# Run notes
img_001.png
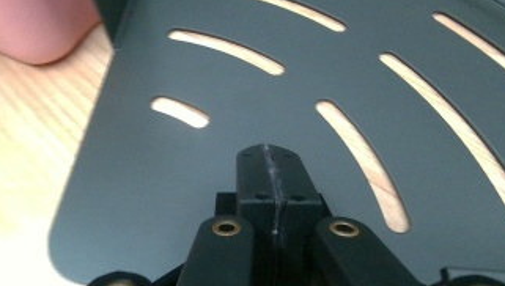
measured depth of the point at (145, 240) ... 10.5 cm
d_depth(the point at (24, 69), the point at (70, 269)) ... 4.7 cm
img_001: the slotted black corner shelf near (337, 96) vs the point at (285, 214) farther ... The slotted black corner shelf near (337, 96)
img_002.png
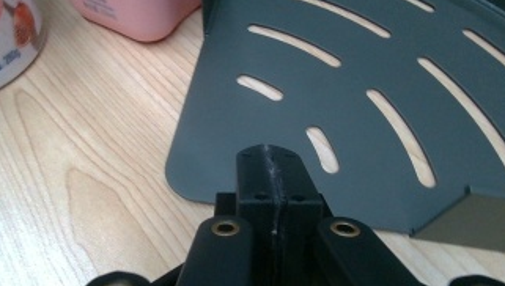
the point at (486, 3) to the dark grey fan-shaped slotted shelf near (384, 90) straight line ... 10.1 cm
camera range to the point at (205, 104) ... 16.5 cm
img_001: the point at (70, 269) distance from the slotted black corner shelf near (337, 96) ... 11.3 cm
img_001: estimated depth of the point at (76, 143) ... 12.5 cm
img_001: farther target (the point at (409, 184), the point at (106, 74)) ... The point at (106, 74)
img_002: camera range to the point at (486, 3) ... 21.7 cm
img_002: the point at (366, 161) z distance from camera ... 15.2 cm
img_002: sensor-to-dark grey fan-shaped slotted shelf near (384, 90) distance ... 17.7 cm
